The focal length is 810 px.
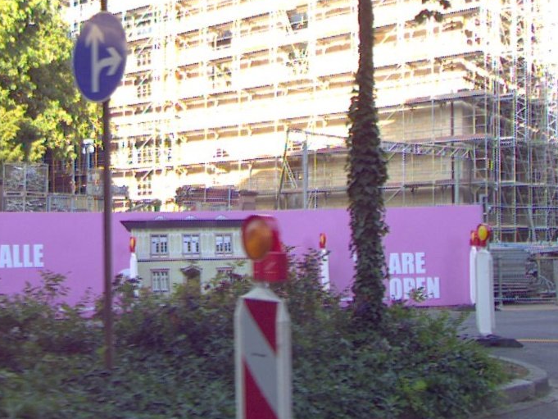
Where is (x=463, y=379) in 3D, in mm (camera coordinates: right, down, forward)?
(1516, 1385, 7273)

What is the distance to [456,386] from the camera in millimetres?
7223

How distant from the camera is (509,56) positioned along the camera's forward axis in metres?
41.1

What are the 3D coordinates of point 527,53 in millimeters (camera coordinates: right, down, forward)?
(11881, -7360, 43244)

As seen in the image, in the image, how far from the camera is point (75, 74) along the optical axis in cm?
541

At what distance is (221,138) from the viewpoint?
50904mm

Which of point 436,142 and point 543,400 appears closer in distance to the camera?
point 543,400

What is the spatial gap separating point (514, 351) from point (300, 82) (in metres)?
38.9

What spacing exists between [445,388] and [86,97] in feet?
12.5

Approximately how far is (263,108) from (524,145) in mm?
14238

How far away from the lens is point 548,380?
857 centimetres

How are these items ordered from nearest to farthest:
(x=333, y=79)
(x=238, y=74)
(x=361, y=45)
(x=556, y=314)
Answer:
(x=361, y=45) < (x=556, y=314) < (x=333, y=79) < (x=238, y=74)

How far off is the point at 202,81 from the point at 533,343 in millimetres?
42883

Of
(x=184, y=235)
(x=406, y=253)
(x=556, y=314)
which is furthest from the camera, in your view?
(x=406, y=253)

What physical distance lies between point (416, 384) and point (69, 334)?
282 centimetres

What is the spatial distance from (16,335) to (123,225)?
975 cm

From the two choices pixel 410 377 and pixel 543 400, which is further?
pixel 543 400

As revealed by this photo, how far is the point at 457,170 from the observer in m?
43.2

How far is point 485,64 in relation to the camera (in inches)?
1745

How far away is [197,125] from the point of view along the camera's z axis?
5070 cm

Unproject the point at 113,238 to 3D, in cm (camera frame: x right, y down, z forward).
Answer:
(-320, 53, 1540)

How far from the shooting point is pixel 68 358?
18.3 ft

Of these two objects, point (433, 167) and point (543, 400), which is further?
point (433, 167)
